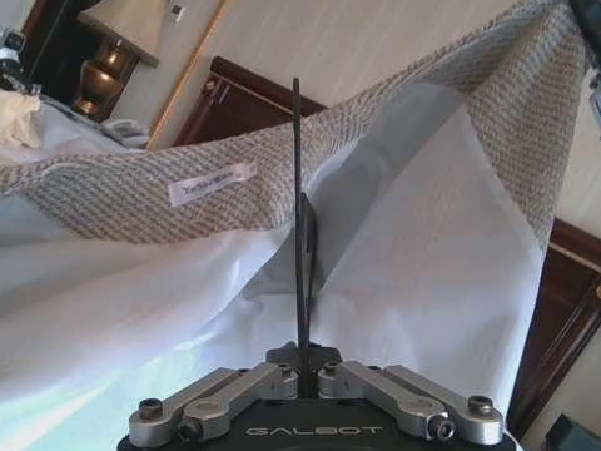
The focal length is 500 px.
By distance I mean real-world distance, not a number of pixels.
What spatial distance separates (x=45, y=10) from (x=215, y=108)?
1795mm

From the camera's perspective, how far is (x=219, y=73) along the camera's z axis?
2.369m

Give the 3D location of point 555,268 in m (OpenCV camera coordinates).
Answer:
(0.833, 0.143, 1.652)

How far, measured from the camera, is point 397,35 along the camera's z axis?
82.88 inches

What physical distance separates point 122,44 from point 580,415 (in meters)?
2.455

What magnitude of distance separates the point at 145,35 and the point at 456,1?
143.7 cm

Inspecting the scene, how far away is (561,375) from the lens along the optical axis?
1606 millimetres

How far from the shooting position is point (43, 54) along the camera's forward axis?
3.319m

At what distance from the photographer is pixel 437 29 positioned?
6.685ft

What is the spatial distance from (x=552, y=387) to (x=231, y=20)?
2.135 metres

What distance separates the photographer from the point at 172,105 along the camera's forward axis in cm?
255.1

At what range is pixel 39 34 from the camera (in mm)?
3266

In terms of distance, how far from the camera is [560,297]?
1.631 m

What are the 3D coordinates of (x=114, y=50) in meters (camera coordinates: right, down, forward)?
(-0.938, -0.880, 2.460)

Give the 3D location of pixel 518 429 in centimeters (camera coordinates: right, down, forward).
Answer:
(70.5, 65.9, 160.3)

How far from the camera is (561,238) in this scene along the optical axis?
5.456 ft

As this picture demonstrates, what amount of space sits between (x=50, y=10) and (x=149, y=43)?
1.342m

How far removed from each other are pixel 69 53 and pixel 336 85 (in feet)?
7.351
